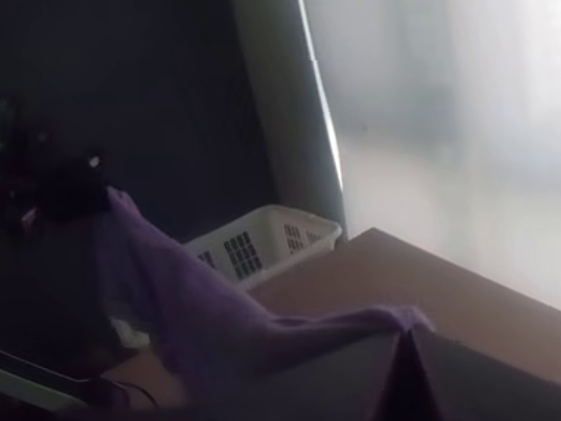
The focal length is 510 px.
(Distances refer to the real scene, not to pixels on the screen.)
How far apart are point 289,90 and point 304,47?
21.4 centimetres

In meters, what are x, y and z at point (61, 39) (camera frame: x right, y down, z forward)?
(-0.805, -0.582, 1.601)

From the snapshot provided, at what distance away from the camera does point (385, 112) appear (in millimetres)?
1198

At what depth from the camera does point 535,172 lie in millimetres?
840

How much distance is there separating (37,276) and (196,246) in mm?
765

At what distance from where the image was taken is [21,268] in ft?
5.59

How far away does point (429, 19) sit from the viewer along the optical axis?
936 mm

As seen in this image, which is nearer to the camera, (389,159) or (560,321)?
(560,321)

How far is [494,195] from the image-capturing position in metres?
0.96

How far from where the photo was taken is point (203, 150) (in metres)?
1.90

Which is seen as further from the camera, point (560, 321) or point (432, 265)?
point (432, 265)

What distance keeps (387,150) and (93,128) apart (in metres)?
1.08

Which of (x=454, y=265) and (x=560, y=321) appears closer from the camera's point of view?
(x=560, y=321)

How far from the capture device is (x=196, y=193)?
193.4cm

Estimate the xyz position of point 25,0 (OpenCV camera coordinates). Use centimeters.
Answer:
(-94.5, -70.9, 151.9)

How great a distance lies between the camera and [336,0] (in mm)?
1201

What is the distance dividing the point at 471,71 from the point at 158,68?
3.980 ft

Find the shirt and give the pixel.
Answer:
(217, 314)
